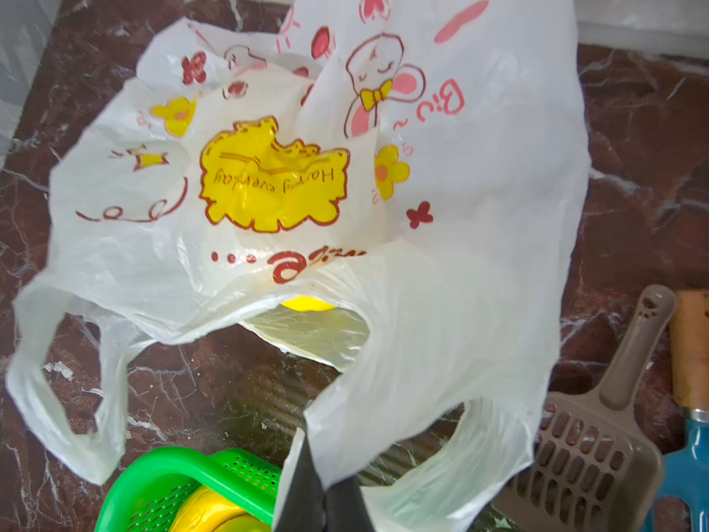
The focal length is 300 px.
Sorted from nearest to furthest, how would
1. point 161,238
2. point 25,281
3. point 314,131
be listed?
point 161,238, point 314,131, point 25,281

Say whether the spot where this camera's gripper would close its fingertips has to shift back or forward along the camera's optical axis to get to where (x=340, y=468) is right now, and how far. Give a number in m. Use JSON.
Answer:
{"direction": "back", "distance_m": 0.021}

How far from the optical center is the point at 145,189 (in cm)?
18.0

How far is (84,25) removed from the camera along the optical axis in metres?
0.376

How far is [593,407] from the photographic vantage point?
0.802ft

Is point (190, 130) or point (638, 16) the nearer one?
point (190, 130)

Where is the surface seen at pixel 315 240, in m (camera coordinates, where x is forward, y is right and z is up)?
(0.166, -0.023, 0.013)

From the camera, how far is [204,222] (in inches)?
6.46

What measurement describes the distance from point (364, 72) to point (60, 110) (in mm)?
449

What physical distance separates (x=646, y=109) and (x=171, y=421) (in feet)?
1.730

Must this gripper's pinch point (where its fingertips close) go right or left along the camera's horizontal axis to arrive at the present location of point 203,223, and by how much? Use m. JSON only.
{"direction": "left", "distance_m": 0.078}

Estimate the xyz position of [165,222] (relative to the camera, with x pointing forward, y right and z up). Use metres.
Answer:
(0.167, -0.113, 0.024)

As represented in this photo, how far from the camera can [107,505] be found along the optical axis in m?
0.200

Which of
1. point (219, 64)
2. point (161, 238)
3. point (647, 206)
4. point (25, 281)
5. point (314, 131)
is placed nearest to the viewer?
point (161, 238)

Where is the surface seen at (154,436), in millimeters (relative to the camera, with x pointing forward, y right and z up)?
(301, -218, -174)

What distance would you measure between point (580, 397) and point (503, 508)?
0.098 meters

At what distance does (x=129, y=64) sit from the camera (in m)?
0.359

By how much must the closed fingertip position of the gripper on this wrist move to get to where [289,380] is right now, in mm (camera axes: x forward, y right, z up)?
(198, -56, -56)

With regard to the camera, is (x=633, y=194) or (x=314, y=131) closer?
(x=314, y=131)

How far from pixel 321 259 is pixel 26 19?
0.626m

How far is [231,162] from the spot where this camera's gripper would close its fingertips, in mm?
150

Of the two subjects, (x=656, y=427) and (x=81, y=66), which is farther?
(x=81, y=66)

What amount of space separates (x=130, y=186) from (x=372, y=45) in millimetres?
182

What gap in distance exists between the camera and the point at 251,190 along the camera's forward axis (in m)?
0.167

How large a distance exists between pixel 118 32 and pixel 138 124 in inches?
10.76

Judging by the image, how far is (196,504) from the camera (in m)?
0.238

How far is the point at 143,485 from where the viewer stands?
0.206 m
